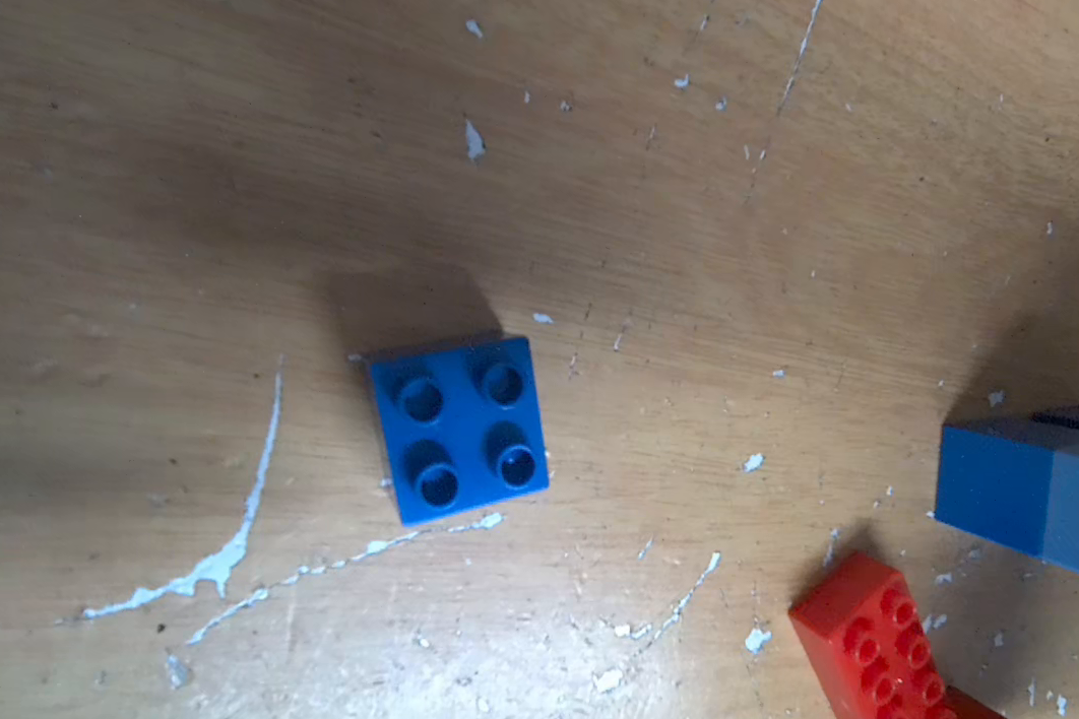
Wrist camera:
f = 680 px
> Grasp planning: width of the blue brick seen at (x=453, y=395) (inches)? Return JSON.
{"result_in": 1.2}
